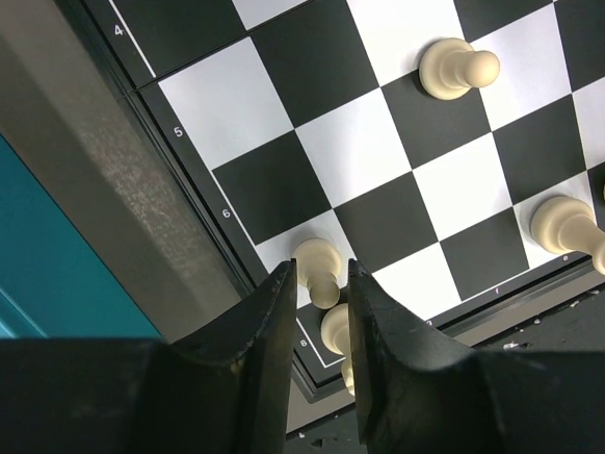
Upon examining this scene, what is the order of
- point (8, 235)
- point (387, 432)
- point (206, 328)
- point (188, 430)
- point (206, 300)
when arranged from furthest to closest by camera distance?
point (206, 300) → point (8, 235) → point (206, 328) → point (387, 432) → point (188, 430)

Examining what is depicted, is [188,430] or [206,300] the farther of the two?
[206,300]

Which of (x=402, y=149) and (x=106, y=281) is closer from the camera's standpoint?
(x=402, y=149)

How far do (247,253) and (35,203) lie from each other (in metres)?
0.085

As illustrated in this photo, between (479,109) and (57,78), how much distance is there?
164mm

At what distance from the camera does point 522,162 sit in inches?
6.48

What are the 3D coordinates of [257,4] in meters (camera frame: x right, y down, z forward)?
(-0.015, -0.075, 0.135)

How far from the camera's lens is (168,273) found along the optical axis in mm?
190

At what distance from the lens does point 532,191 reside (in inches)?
6.68

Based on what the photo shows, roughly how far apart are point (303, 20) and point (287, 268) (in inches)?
3.36

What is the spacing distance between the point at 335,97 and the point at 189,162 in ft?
0.195

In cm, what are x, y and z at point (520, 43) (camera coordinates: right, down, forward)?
(8.2, -6.9, 14.7)

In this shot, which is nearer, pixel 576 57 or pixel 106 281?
pixel 576 57

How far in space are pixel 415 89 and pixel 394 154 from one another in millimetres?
26

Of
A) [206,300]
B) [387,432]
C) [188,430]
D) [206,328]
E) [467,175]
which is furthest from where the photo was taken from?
[206,300]

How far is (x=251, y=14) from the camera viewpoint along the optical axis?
0.136 meters

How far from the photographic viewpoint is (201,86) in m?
0.143

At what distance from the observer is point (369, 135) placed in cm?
15.5

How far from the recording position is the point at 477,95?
0.153 m

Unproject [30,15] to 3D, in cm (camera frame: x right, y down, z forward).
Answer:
(-9.9, -7.7, 14.9)

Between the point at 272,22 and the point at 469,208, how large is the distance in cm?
10.7

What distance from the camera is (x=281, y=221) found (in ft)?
0.539

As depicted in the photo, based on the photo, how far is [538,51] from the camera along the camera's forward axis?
149 millimetres
